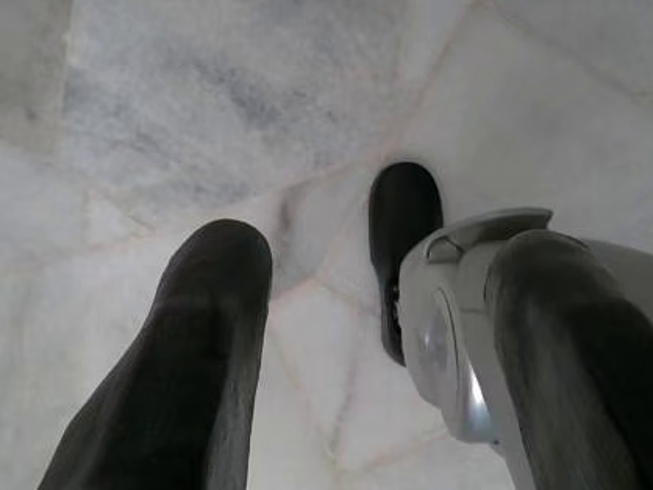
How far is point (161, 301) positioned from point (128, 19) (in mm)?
599

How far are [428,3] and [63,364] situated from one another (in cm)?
51.2

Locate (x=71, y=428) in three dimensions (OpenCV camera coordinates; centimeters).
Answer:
(-2.6, 1.9, 6.5)

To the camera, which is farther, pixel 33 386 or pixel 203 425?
pixel 33 386

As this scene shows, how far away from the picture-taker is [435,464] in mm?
659

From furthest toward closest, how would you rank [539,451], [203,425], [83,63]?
1. [83,63]
2. [539,451]
3. [203,425]

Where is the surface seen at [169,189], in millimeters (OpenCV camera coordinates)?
(-154, -54, 627)

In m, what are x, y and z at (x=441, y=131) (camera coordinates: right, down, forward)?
(0.112, -0.110, 0.617)

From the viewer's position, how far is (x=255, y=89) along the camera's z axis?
2.016 feet

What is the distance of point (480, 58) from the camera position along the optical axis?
0.610 m

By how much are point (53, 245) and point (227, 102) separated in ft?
0.739

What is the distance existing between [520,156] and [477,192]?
55mm

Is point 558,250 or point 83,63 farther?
point 83,63

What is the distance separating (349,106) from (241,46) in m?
0.118

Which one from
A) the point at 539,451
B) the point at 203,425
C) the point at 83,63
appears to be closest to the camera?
the point at 203,425

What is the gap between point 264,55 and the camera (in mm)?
611

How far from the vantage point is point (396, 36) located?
0.608 m

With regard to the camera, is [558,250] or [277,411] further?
[277,411]

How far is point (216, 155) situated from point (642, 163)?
16.57 inches

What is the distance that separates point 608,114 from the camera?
61.8cm

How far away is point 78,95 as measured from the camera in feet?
2.025

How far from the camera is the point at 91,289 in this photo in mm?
643

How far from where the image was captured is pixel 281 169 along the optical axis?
0.623m
